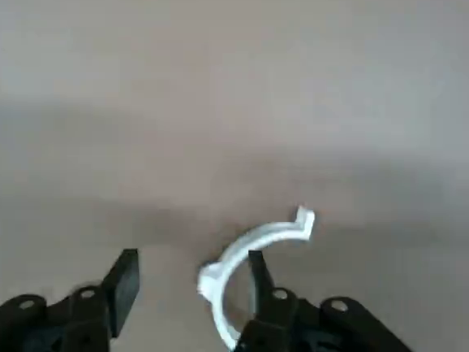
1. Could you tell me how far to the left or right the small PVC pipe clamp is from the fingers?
right: 0.4 inches
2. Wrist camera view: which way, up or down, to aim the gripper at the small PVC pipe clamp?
down
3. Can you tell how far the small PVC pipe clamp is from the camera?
9.9 inches
